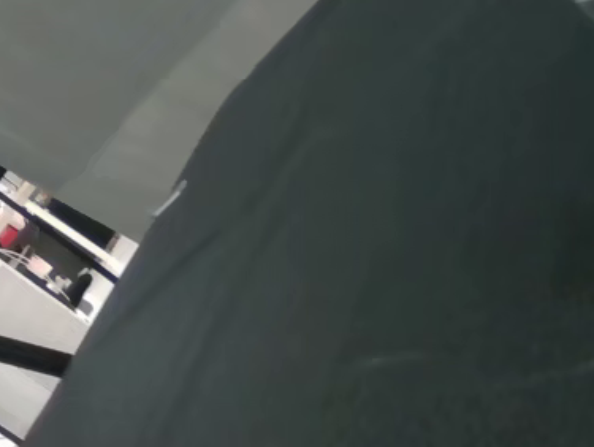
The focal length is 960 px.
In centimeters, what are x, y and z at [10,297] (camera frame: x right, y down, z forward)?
(-75.8, 19.5, 251.2)

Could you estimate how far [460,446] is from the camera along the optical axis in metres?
0.21

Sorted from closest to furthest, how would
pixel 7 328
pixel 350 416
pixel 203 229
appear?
pixel 350 416, pixel 203 229, pixel 7 328

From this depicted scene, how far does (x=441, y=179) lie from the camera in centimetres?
32.6

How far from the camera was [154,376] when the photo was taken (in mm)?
458

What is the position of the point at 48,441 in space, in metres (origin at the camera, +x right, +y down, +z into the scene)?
(-0.145, 0.128, 0.555)

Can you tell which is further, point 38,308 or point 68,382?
point 38,308

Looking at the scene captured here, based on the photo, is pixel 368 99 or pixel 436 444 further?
pixel 368 99

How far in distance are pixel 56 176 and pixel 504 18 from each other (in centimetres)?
152.7

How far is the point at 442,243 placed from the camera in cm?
29.2

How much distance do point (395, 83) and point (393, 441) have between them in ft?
0.80

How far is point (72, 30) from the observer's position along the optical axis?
1.53m

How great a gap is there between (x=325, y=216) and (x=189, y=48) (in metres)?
1.16

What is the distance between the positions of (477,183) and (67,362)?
0.47 meters

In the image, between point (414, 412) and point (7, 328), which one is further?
point (7, 328)

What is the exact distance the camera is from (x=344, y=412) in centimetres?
26.9

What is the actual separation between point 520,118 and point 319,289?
94mm

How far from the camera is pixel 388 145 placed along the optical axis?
396 millimetres

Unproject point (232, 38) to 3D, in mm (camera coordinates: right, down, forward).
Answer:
(-100, -283, 1492)

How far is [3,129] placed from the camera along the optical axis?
1.74 meters

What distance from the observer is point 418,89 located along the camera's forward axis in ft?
1.36

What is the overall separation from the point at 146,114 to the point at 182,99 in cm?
8.3

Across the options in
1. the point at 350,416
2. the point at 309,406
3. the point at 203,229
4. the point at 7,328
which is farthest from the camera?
the point at 7,328
